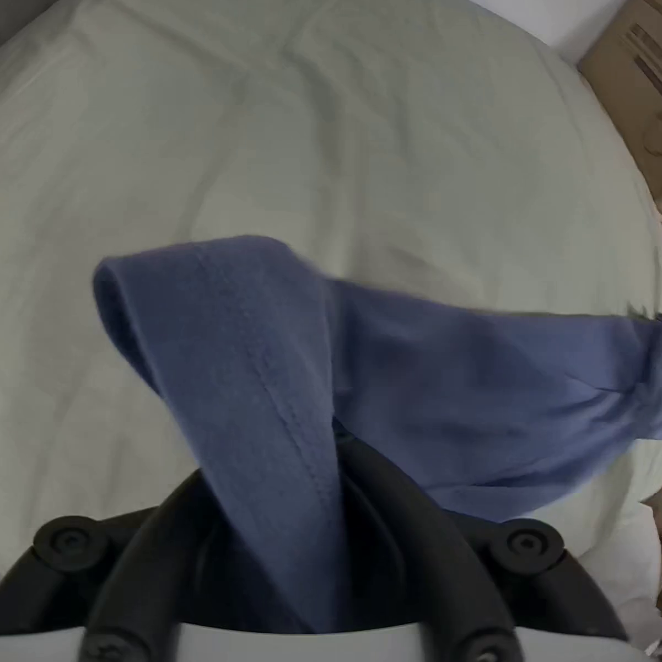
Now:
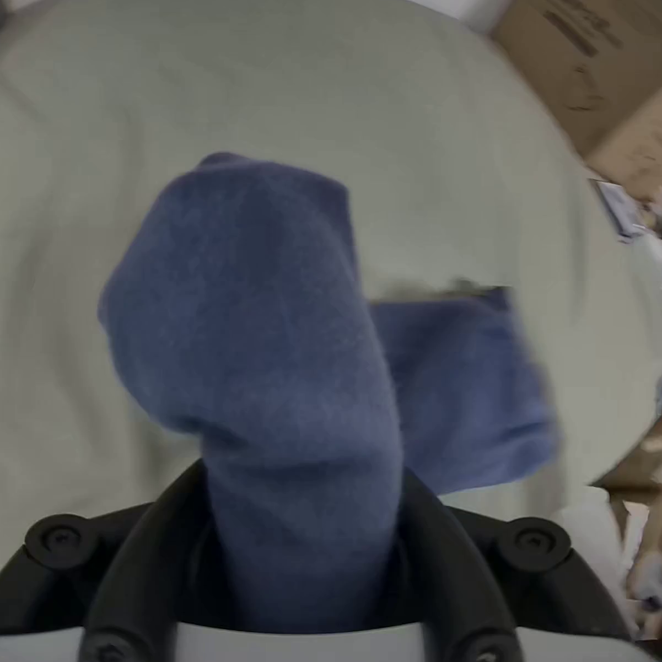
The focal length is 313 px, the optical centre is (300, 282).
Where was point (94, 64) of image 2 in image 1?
[260, 17]
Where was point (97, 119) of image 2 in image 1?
[285, 67]
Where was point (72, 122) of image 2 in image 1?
[253, 63]
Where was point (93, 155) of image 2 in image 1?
[291, 99]
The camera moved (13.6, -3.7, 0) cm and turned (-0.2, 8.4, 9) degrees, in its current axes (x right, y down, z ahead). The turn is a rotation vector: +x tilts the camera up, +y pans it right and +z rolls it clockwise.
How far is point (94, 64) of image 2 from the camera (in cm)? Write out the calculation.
Same point in image 1: (260, 17)
Lens distortion: too large to triangulate
Depth: about 31.0 cm
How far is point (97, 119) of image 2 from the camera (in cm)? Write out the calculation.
Same point in image 1: (285, 67)
Lens distortion: too large to triangulate
Depth: about 27.2 cm
